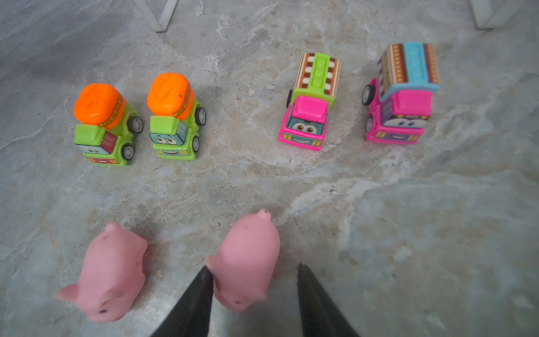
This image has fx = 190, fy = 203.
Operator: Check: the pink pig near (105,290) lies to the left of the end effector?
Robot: Yes
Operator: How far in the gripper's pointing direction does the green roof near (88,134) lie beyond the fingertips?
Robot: ~63 mm
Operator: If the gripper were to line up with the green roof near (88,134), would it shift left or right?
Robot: Left
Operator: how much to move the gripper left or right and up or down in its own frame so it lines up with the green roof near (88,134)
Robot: Left 110 mm, up 50 mm
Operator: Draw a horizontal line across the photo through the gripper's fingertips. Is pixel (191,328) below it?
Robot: Yes
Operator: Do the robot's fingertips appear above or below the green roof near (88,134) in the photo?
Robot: Below
